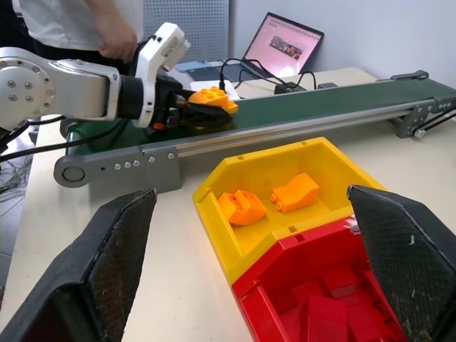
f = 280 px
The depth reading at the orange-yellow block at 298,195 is 343 mm.
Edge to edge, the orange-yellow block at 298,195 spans 35 mm.
